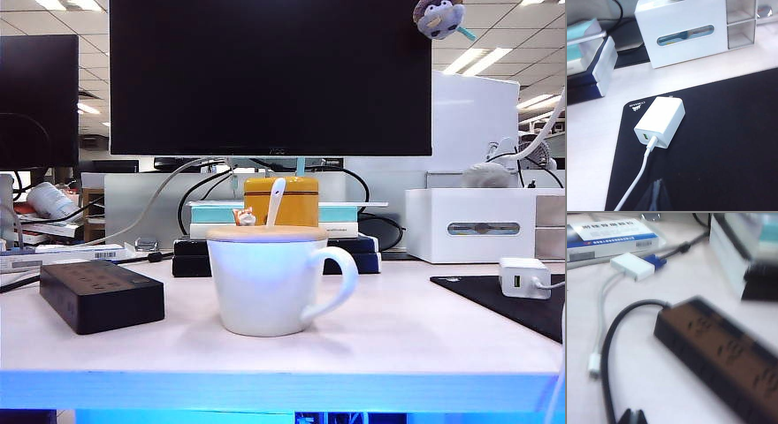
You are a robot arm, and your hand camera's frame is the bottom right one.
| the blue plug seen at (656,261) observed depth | 431 millimetres. |
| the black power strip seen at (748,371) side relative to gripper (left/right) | Right. |
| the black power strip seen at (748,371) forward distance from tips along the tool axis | 125 millimetres. |
